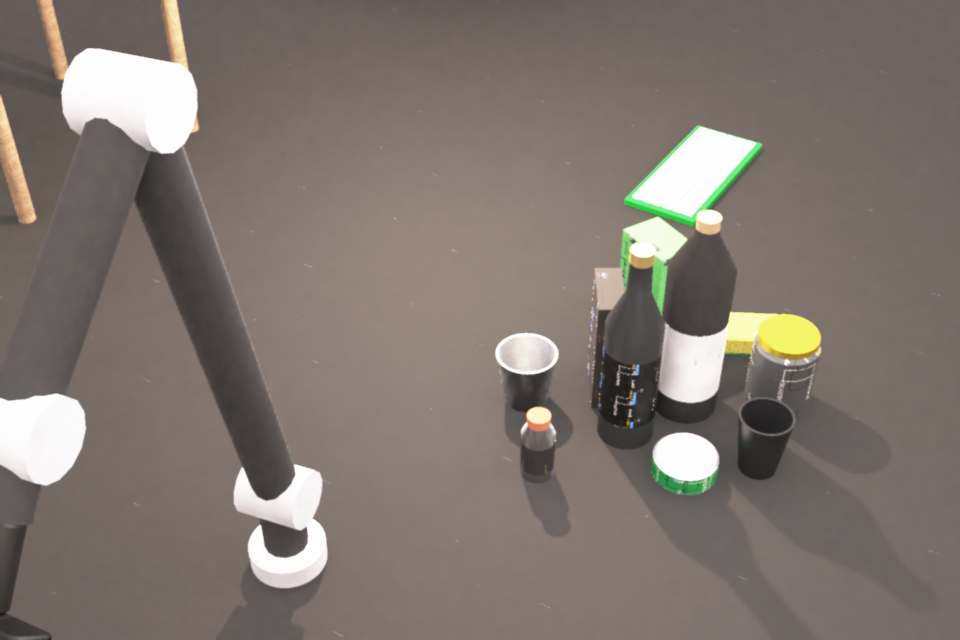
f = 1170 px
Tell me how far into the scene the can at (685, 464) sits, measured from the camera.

About 1.50 m

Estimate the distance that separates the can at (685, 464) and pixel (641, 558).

About 0.15 m

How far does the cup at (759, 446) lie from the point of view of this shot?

About 1.48 m

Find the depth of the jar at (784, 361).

About 1.55 m

